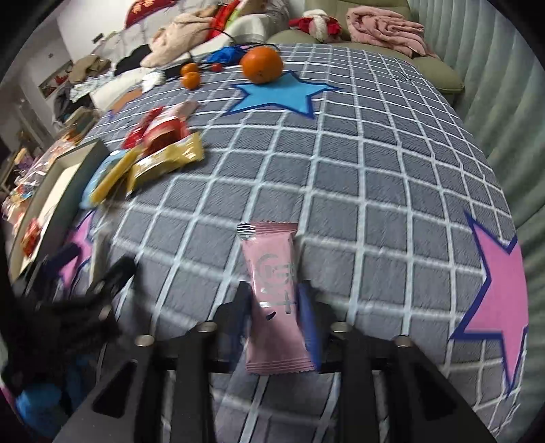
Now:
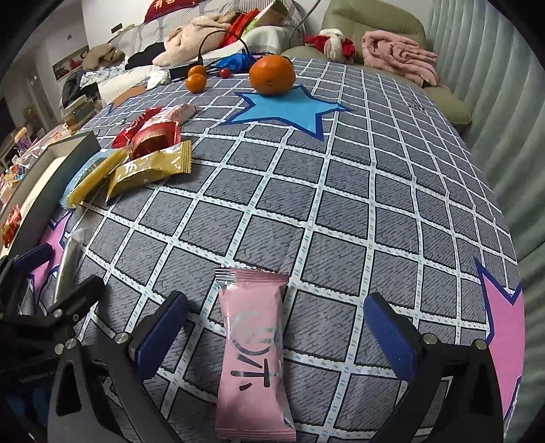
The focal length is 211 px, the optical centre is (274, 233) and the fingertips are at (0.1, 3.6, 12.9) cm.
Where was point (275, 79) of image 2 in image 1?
[265, 70]
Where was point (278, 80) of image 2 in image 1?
[268, 70]
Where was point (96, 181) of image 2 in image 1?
[115, 180]
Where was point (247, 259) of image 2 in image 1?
[261, 220]
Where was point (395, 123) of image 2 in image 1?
[382, 96]
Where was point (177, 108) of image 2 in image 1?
[179, 105]
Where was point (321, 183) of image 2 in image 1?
[316, 155]
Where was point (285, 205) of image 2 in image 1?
[287, 175]
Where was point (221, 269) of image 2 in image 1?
[242, 225]
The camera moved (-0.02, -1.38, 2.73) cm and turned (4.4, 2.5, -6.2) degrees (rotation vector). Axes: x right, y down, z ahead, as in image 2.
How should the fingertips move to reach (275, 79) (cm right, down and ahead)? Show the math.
Match in image 1: (265, 70)
Lens distortion: too large to triangulate
Depth by eye ~ 21.8 cm
Right of the camera ~ 0.0 cm
Down from the camera ~ -19.7 cm
From the fingertips = (right, down, depth) - fingertips = (0.0, -19.7, 21.8) - (0.1, 3.6, 12.9) = (-0.1, -23.3, 8.9) cm
Is that point where the fingertips would close? no
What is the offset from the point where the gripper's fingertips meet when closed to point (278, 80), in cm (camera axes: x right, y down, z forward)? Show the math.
Match in image 1: (268, 70)
Lens distortion: too large to triangulate
Depth by eye ~ 22.0 cm
Right of the camera ~ 0.5 cm
Down from the camera ~ -19.6 cm
From the fingertips = (right, down, depth) - fingertips = (0.5, -19.6, 22.0) - (0.1, 3.6, 12.9) = (0.4, -23.2, 9.1) cm
Is that point where the fingertips would close? no
